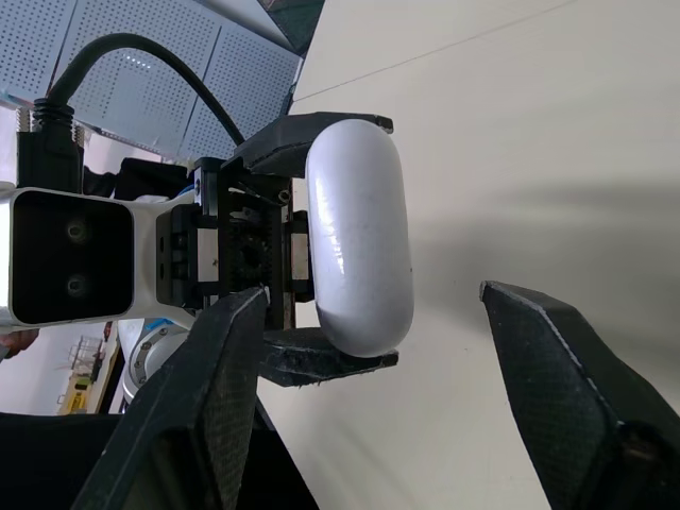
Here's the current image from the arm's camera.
Quick one: depth of pixel column 538, row 356, in inches? Answer in a sentence. -> It's roughly 3 in from the lens.
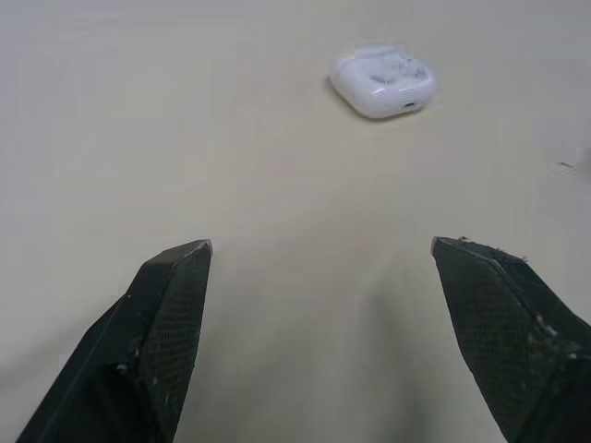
Quick one: depth of pixel column 506, row 401, in inches? Answer in a sentence. -> It's roughly 3 in from the lens.
